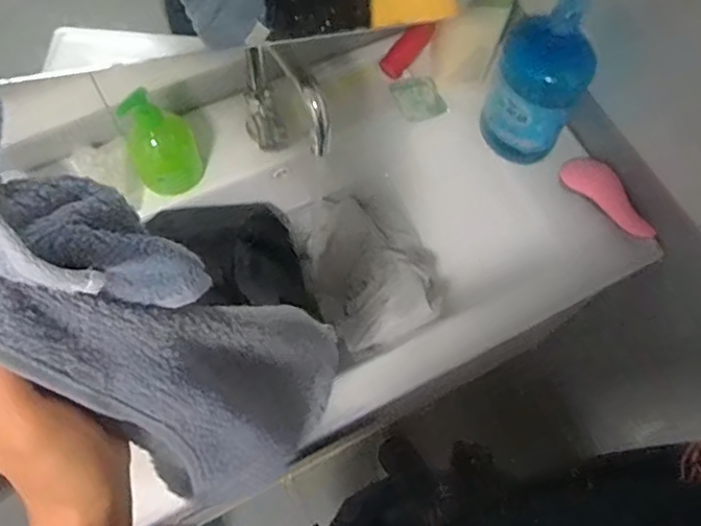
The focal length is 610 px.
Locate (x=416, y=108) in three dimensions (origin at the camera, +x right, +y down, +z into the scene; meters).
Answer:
(0.095, -0.221, 0.870)

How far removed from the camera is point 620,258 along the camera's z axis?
0.829 meters

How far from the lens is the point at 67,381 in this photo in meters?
0.240

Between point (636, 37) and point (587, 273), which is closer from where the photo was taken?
point (636, 37)

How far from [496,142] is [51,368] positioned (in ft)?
2.321

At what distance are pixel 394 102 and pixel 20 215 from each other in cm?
71.5

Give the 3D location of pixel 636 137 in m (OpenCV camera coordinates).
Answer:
(0.367, -0.161, 0.781)

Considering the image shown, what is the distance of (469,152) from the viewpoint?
0.883m

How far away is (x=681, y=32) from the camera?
684 mm

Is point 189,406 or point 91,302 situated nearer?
point 91,302

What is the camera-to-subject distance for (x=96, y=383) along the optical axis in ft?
0.826

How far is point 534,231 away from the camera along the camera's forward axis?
2.835 feet

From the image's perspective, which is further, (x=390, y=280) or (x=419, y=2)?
(x=419, y=2)

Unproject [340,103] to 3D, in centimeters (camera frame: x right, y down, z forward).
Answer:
(-1.5, -23.3, 89.5)

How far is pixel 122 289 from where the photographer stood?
0.257 m

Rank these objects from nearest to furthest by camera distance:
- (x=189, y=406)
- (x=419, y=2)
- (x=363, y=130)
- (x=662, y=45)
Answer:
(x=189, y=406) < (x=662, y=45) < (x=363, y=130) < (x=419, y=2)

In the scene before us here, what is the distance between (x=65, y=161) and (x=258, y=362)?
547mm

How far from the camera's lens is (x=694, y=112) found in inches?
28.32

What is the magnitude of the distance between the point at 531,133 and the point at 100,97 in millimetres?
545

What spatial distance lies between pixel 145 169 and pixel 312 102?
26.6 cm

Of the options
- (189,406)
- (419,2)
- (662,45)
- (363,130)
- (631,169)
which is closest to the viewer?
(189,406)

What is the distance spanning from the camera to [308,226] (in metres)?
0.900

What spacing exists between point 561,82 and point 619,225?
208mm
